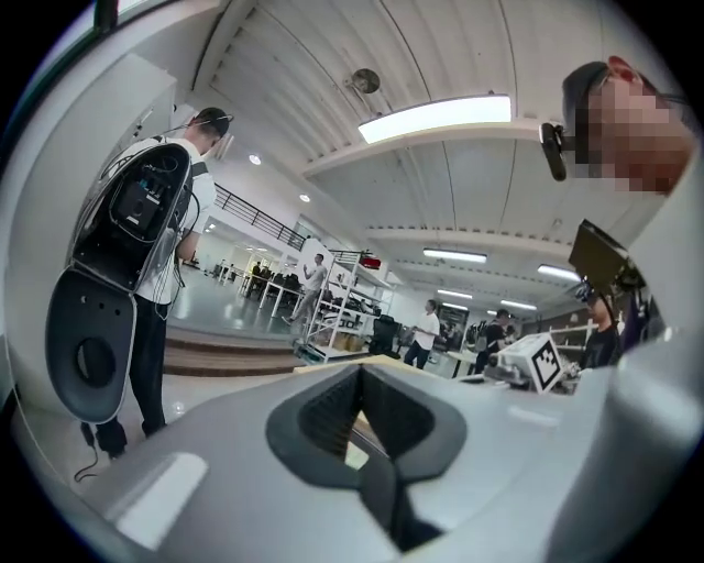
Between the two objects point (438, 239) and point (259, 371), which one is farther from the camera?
point (438, 239)

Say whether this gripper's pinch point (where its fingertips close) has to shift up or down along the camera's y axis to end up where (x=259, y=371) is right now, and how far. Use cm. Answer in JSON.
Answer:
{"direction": "down", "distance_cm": 93.4}

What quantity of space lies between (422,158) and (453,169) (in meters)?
0.370

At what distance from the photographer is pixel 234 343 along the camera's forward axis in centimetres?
167.7

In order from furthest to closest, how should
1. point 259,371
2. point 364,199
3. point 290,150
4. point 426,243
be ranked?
point 426,243 > point 364,199 > point 290,150 > point 259,371

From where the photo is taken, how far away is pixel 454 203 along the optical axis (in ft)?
6.512

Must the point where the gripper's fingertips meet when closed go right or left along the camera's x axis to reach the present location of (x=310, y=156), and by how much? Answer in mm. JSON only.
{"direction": "left", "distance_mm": 628}

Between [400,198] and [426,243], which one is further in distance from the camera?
[426,243]

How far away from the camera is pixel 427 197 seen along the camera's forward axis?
2.076 m

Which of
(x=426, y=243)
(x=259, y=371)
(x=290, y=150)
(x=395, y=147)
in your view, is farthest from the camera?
(x=426, y=243)

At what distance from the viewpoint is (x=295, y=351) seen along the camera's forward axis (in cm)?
232.1

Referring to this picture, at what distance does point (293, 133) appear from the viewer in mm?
1582

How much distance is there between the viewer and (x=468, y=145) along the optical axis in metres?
1.141

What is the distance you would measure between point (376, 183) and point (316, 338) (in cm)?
267.8

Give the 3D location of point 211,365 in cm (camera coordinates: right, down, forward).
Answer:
(-137.3, 80.0, 119.3)

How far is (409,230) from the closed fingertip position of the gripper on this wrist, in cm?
325.0

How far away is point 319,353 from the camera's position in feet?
8.424

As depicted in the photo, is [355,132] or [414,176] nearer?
[355,132]

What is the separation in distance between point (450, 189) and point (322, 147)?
66.67 inches

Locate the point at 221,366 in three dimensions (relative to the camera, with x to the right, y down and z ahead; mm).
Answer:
(-1313, 832, 1265)

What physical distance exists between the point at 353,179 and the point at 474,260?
2.355 metres

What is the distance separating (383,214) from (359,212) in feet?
1.540

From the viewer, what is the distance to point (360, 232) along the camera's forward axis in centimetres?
351.2

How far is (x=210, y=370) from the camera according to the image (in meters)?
1.147

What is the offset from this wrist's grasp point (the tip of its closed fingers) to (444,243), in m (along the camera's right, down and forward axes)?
(1.655, -0.774, 2.724)

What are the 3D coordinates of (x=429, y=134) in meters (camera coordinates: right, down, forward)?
(0.613, -1.226, 1.038)

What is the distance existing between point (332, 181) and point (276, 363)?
2.687m
